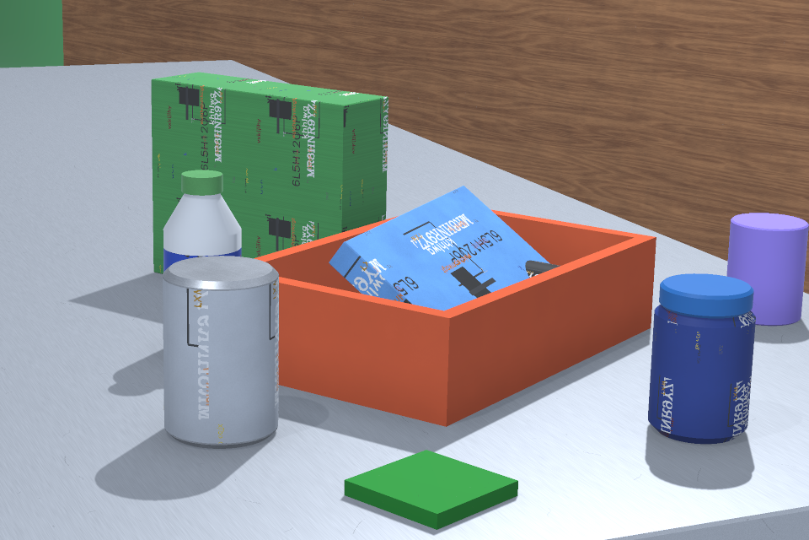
Which is the more faraway one, the box at <270, 156> or the tile at <431, 488>?
A) the box
B) the tile
A
How far would I have to move to get from the tile at <431, 488> to the can at <221, 351> in a straight line?
A) 0.05m
B) 0.16m
C) 0.09m
B
The can at <221, 351> and the spot at pixel <409, 264>: how much farther off is the second one?
A) 0.11m
B) 0.07m
C) 0.17m
C
Which has the lower depth value, the spot at pixel <224, 380> or the spot at pixel <531, 193>?
A) the spot at pixel <531, 193>
B) the spot at pixel <224, 380>
B
dist the box at <270, 156> to the spot at pixel <531, 193>?
A) 1.10m
B) 0.53m
B
whether the spot at pixel <439, 305> is farther from the viewer than the spot at pixel <95, 35>
A) No
B) Yes
A
From the camera, how far is the spot at pixel <392, 198>?
A) 1.19m
B) 1.85m
C) 0.50m
D) 0.77m
B
